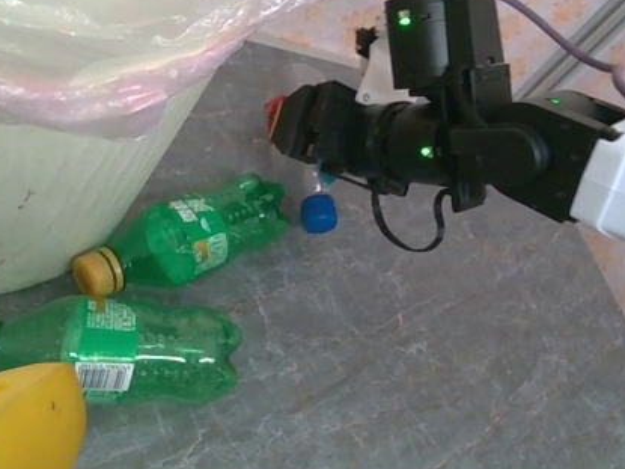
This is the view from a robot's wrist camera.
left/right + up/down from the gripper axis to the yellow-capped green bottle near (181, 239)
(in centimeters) The gripper should go 12.8 centimeters to the left and 14.6 centimeters down.
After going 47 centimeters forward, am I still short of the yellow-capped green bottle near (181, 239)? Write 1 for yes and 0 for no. 0
